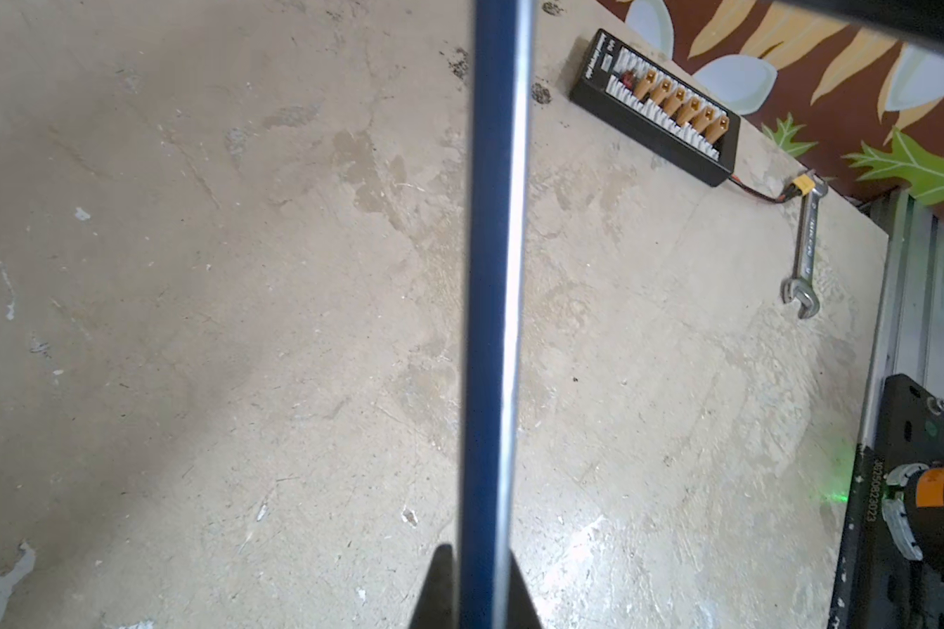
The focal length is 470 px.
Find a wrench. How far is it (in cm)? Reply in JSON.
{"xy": [795, 290], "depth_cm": 37.5}
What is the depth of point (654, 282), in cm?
34.0
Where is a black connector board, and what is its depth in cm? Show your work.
Location: (612, 71)
Opposite edges: (583, 62), (735, 159)
Apparent size = √((735 − 583)² + (159 − 62)²) = 180 px
True size ≈ 14.2 cm
Distance = focal length × true size ÷ apparent size = 470 × 14.2 ÷ 180 = 37.1 cm
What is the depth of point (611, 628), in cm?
25.1
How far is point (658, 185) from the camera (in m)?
0.375
